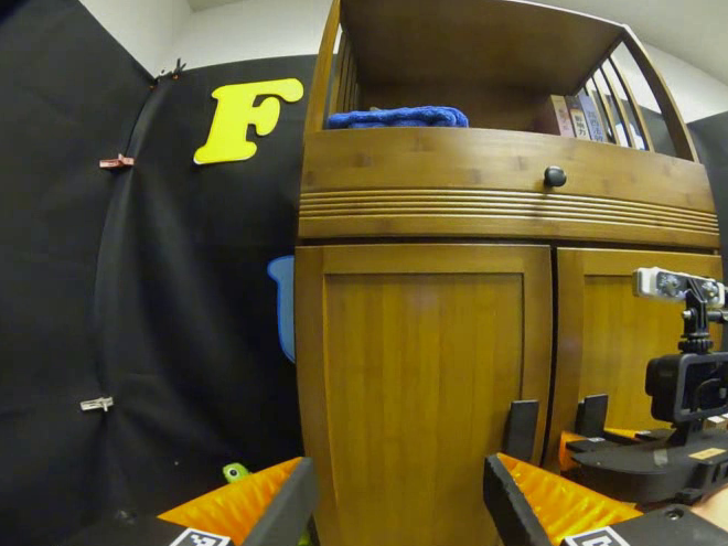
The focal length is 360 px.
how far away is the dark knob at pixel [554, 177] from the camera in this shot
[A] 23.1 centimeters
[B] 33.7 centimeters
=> B
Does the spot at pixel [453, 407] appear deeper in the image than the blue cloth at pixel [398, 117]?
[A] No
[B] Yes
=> A
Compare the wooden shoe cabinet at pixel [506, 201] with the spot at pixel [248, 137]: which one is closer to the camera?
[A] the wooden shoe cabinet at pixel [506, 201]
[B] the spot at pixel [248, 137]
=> A
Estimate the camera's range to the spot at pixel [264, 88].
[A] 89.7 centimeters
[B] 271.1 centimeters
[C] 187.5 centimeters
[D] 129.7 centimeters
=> A
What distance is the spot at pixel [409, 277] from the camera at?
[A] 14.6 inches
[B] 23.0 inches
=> A
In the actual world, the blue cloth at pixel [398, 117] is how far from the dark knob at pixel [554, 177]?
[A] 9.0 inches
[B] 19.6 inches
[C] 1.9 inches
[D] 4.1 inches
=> A
